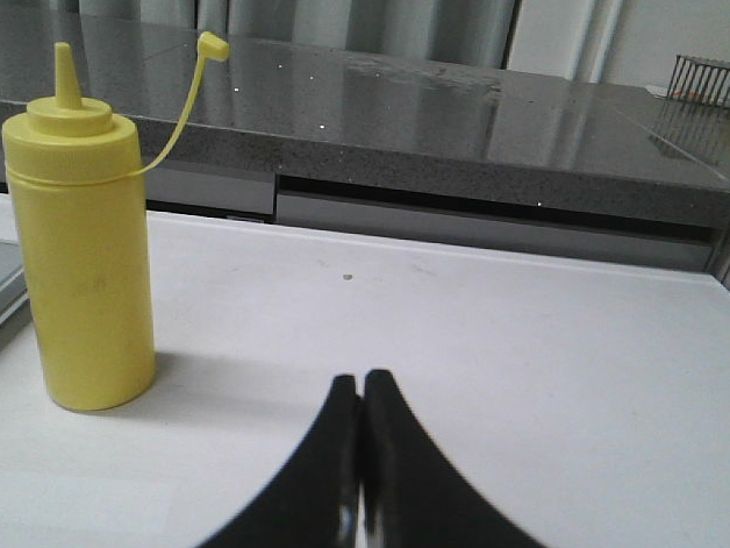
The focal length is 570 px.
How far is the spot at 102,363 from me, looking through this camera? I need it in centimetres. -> Depth: 32.6 centimetres.
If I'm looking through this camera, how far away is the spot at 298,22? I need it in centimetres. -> 111.5 centimetres.
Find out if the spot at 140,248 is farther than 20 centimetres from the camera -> yes
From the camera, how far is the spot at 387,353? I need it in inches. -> Roughly 16.7 inches from the viewpoint.
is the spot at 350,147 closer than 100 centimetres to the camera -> yes
